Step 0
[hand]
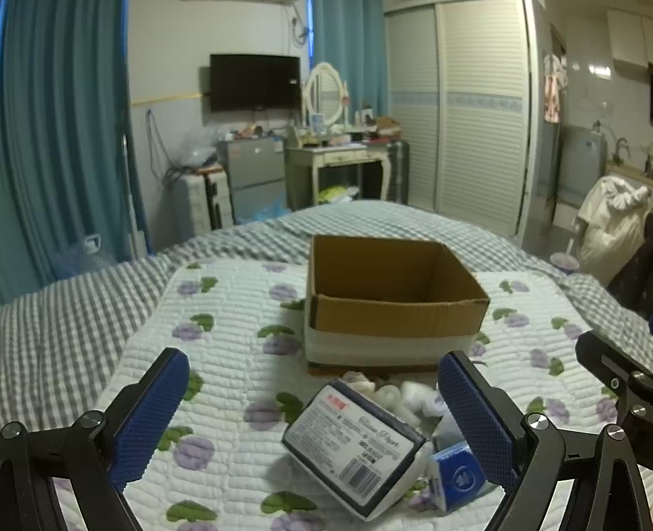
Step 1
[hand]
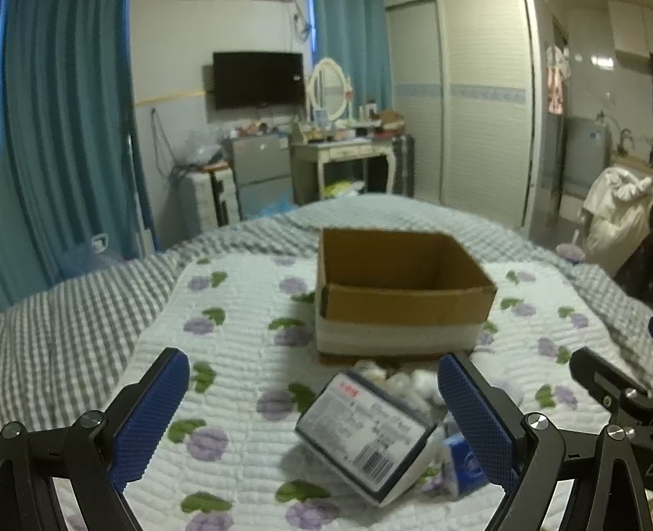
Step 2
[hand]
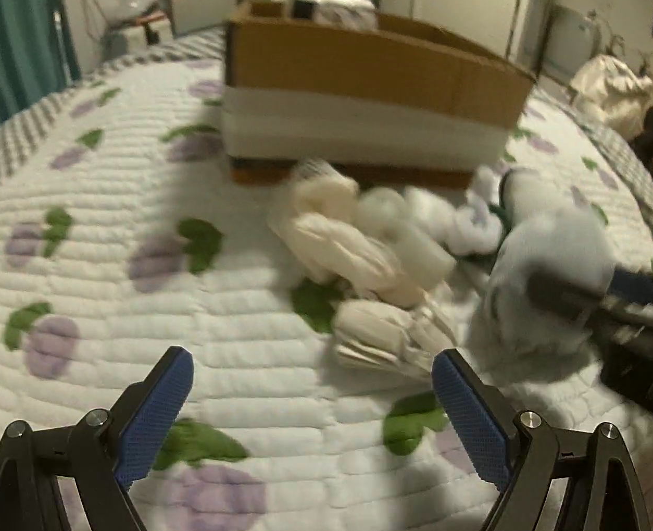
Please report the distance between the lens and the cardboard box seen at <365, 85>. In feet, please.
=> 0.5 feet
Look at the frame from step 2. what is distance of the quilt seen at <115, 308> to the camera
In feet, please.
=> 0.5 feet
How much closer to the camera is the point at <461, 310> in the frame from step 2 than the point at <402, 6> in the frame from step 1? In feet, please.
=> 6.7 feet
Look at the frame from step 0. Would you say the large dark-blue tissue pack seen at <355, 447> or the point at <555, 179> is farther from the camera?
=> the point at <555, 179>
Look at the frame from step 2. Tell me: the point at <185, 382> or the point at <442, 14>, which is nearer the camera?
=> the point at <185, 382>
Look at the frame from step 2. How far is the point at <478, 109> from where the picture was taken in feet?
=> 0.6 feet
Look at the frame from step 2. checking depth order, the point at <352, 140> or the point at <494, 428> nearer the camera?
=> the point at <494, 428>
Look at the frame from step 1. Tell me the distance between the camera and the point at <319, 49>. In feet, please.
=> 7.2 feet
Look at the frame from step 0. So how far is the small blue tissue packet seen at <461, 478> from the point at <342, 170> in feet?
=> 8.6 feet
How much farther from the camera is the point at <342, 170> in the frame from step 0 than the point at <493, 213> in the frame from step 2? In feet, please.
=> 8.0 feet
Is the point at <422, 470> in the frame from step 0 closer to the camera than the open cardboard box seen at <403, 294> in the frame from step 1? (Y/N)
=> Y
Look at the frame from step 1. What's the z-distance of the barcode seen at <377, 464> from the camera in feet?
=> 0.7 feet
